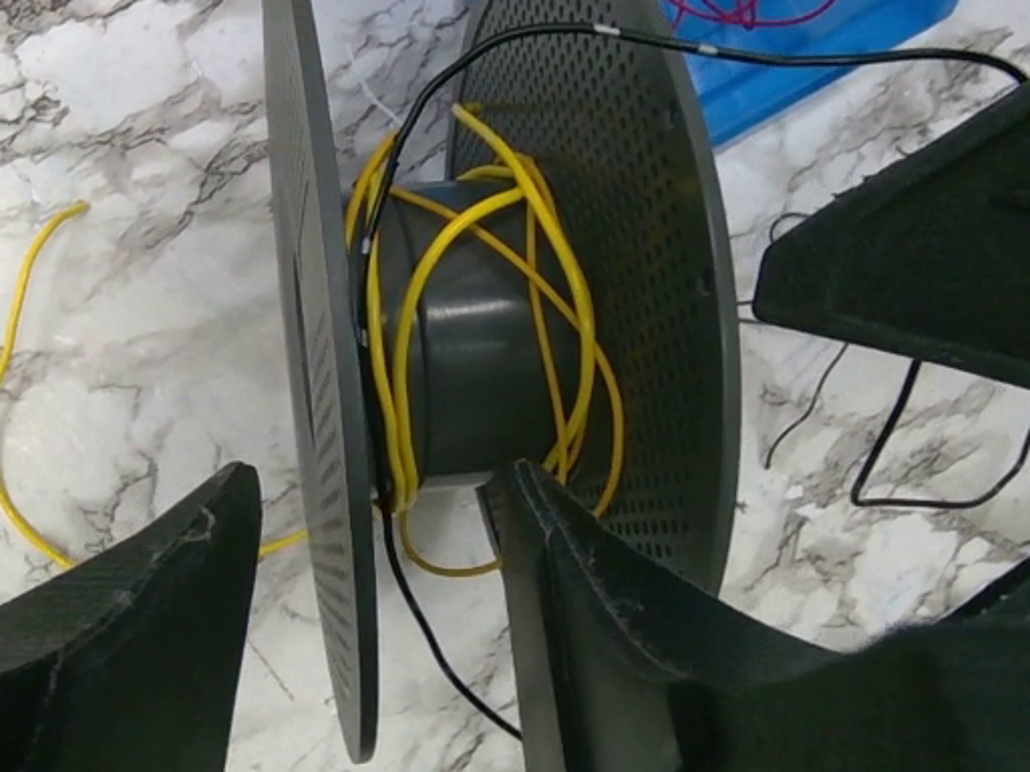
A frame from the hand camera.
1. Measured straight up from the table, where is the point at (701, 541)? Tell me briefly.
It's 183 mm up.
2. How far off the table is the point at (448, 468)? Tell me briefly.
Its height is 122 mm.
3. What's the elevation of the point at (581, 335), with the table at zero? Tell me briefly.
Its height is 149 mm.
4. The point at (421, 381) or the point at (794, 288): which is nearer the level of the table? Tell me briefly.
The point at (421, 381) is lower.
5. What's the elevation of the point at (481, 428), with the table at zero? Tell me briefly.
Its height is 129 mm.
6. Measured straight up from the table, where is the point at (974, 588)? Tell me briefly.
Its height is 0 mm.
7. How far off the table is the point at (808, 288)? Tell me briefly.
It's 210 mm up.
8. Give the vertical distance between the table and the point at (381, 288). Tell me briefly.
Its height is 138 mm.
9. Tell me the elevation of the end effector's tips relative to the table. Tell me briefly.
The drop is 180 mm.
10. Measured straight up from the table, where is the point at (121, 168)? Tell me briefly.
It's 0 mm up.
